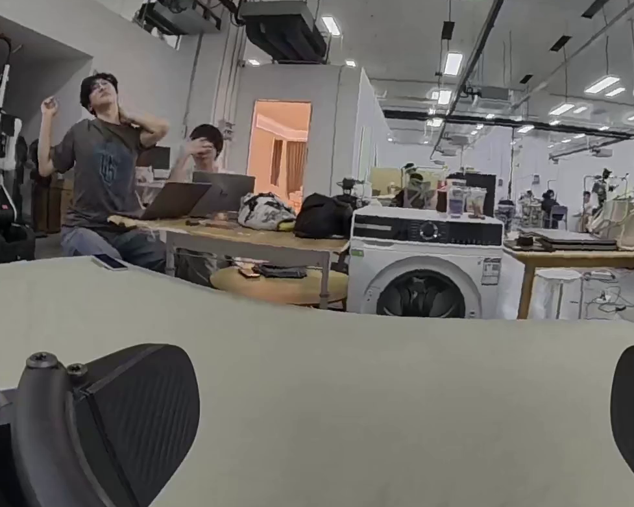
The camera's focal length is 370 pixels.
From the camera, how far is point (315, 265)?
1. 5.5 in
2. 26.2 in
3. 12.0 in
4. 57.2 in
4
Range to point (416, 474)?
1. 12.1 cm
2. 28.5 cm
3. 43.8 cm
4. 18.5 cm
3
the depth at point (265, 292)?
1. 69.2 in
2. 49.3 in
1
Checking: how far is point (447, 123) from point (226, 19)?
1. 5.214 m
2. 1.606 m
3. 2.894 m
1
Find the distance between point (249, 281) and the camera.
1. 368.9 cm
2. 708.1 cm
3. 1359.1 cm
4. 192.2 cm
4
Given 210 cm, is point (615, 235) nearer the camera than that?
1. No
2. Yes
2
